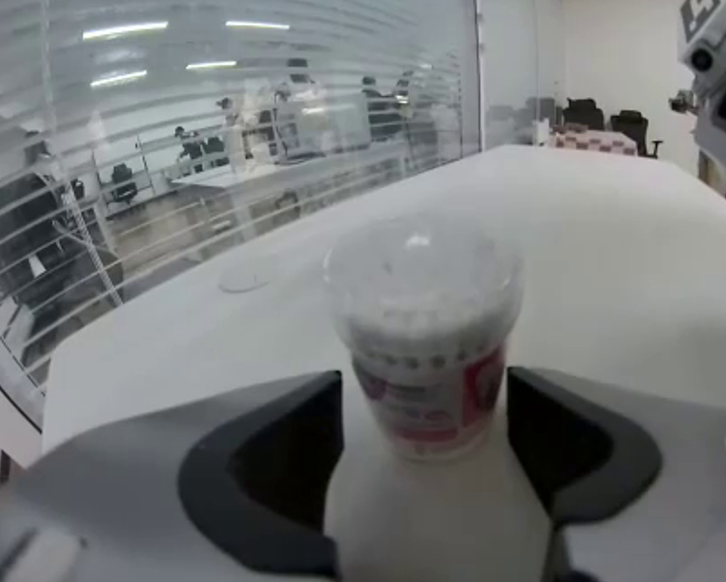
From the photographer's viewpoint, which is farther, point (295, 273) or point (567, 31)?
point (567, 31)

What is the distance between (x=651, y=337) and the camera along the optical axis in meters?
0.10

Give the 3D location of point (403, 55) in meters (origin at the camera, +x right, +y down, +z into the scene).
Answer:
(0.058, -0.442, 0.394)

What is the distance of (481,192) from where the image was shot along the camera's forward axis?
0.36 meters

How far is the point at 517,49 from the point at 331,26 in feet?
3.41

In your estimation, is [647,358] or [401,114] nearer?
[647,358]

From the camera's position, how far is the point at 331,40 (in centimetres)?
30.1

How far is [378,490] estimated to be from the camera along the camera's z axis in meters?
0.09

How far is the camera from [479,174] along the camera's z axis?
1.520 ft

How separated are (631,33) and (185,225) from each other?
433.9 cm

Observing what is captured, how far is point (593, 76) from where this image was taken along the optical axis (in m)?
1.78

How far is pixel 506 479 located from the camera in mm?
84

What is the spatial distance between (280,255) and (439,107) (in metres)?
0.52

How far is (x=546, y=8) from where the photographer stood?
96.2 centimetres

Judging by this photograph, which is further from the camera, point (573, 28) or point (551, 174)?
point (573, 28)

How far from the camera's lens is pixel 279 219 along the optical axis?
0.36 metres

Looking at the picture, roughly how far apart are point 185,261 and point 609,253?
0.43 metres

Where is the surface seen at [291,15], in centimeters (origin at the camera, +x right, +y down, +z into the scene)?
(-11.5, -34.9, 25.0)

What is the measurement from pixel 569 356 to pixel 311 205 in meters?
0.36

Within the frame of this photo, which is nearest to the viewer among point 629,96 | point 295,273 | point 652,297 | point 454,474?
point 454,474

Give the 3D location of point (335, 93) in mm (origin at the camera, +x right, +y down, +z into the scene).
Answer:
(-53, -288, 342)

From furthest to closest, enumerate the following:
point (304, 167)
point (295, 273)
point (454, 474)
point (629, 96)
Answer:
point (629, 96)
point (304, 167)
point (295, 273)
point (454, 474)

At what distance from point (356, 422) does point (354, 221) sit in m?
0.26
